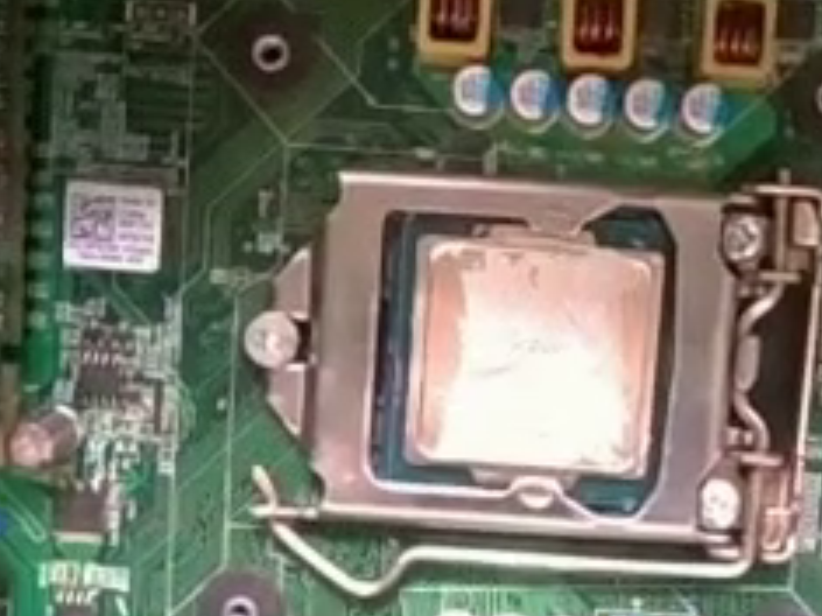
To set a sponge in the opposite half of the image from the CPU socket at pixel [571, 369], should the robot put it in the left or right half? left
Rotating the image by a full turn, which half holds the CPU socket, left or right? right
